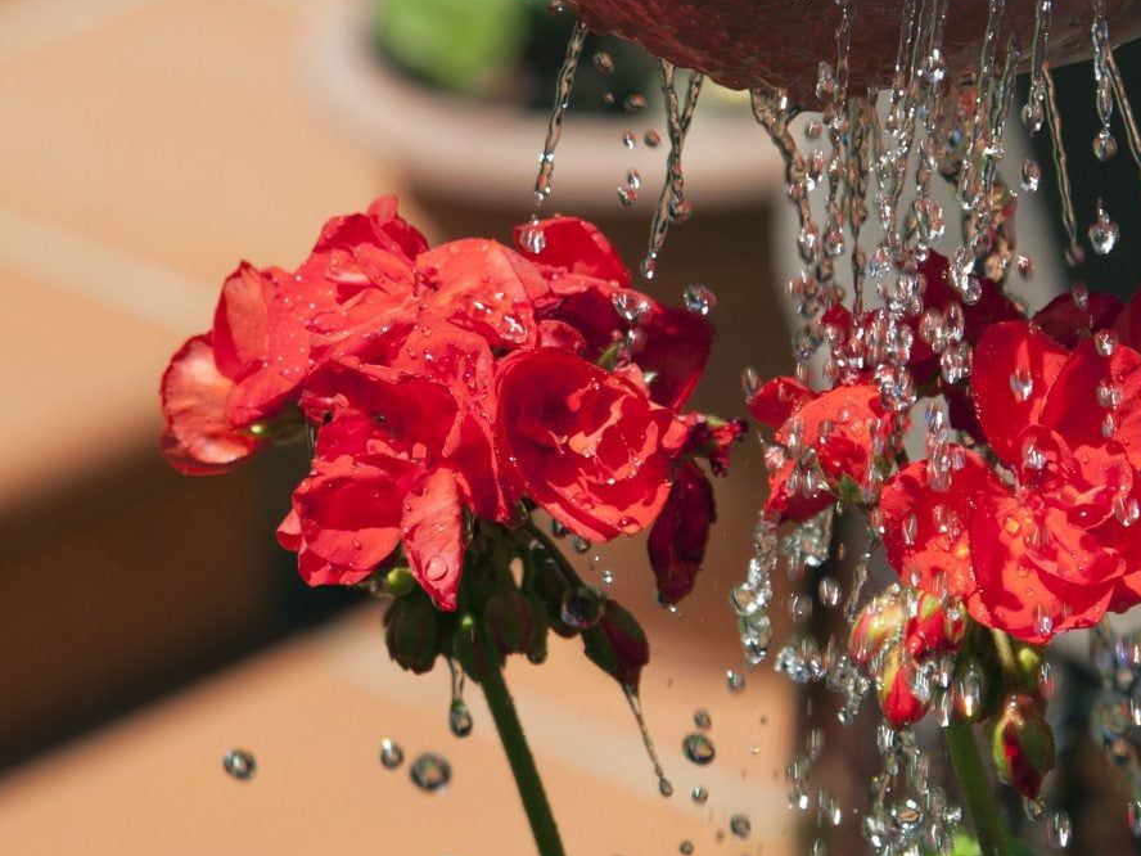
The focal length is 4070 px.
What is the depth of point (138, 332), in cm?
185.0
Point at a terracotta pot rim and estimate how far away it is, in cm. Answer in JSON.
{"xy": [510, 131], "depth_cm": 169.4}
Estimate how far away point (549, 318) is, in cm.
63.7
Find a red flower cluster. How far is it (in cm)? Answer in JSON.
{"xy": [454, 397], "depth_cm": 61.5}
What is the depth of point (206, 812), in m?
1.64
